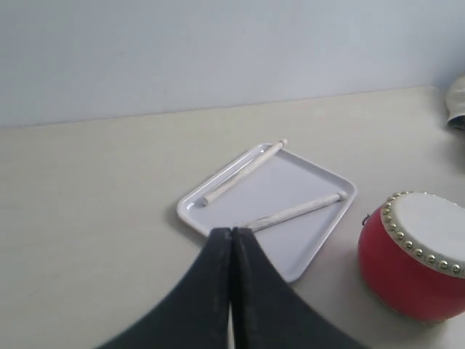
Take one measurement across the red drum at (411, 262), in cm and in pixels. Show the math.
True span ≈ 13.8 cm
Edges: (411, 192), (411, 317)
Span in pixels = 317 − 192 = 125 px
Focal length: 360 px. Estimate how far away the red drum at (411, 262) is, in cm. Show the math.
Depth = focal length × true span / span in pixels = 360 × 13.8 / 125 = 39.7 cm
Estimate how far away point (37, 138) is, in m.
0.622
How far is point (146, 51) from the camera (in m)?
0.654
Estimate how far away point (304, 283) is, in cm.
43.9
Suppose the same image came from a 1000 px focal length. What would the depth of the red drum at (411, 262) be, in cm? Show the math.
Depth = focal length × true span / span in pixels = 1000 × 13.8 / 125 = 110.4 cm
